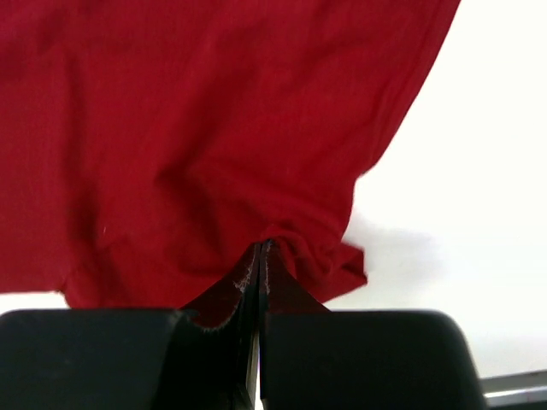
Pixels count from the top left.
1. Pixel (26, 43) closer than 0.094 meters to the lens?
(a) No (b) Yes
(a)
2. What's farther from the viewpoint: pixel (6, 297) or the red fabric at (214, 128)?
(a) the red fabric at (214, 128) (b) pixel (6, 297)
(b)
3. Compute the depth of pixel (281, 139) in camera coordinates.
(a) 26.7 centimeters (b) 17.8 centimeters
(b)
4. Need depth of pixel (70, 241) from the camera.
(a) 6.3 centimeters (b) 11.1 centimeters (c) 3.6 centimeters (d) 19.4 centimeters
(d)
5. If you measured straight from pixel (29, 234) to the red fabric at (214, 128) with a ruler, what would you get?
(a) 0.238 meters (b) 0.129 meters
(b)
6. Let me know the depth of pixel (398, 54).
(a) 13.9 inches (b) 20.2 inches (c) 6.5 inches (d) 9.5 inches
(c)
